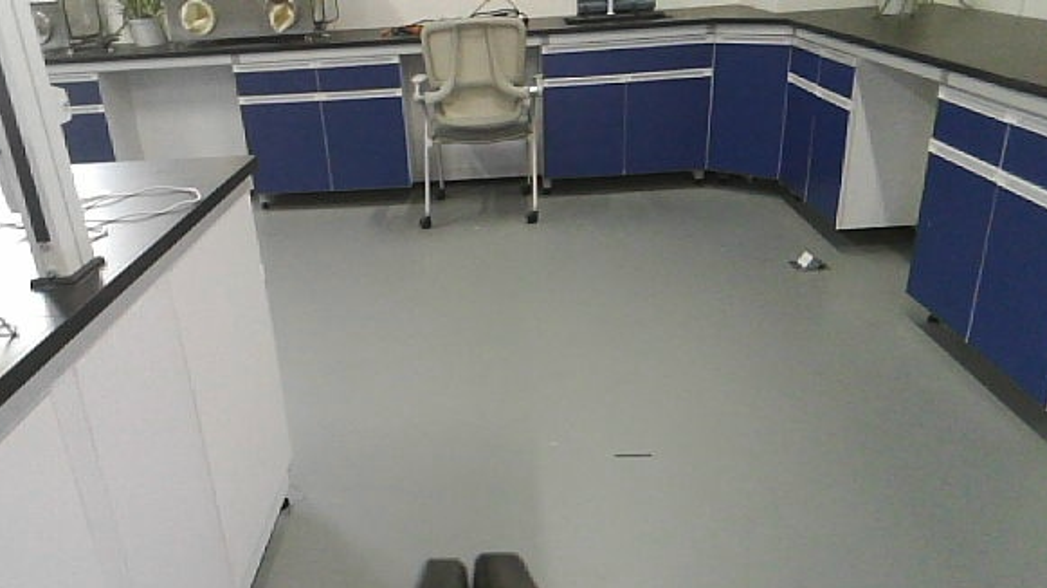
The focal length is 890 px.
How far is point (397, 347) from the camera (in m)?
2.88
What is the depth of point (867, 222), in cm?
338.6
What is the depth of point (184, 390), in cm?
141.8
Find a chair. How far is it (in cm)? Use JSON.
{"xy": [476, 82], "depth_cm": 380.2}
